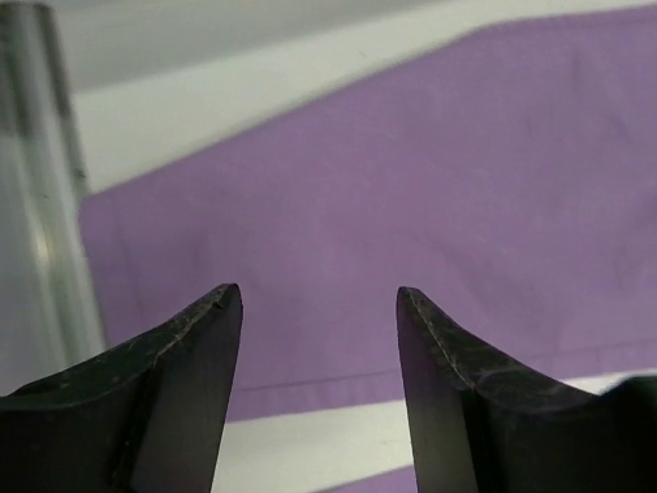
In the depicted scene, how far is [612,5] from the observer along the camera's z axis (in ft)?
0.862

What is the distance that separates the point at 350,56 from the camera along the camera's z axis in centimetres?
26.1

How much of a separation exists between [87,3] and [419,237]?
20.3 cm

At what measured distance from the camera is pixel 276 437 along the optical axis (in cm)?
27.2

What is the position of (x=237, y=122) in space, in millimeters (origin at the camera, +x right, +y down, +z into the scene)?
(-47, -63, 262)

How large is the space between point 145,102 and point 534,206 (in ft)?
0.686

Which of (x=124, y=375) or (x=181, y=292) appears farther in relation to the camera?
(x=181, y=292)

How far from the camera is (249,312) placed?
10.55 inches

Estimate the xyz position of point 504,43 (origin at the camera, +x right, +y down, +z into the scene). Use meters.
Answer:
(0.092, -0.106, 0.262)

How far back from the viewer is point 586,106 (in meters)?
0.265

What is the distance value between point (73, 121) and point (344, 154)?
14.0cm

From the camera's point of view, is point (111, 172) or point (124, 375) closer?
point (124, 375)

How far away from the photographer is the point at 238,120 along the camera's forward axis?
26.2 cm

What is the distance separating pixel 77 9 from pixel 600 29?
0.270 metres

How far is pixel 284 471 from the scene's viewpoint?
0.897 ft

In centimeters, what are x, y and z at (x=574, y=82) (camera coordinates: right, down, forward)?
(12.9, -8.6, 26.4)

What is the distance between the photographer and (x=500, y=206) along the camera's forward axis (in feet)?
0.877

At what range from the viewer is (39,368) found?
0.878 ft

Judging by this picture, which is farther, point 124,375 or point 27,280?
point 27,280

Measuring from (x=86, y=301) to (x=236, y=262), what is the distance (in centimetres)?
8.0

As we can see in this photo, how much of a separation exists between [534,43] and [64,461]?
0.918 feet
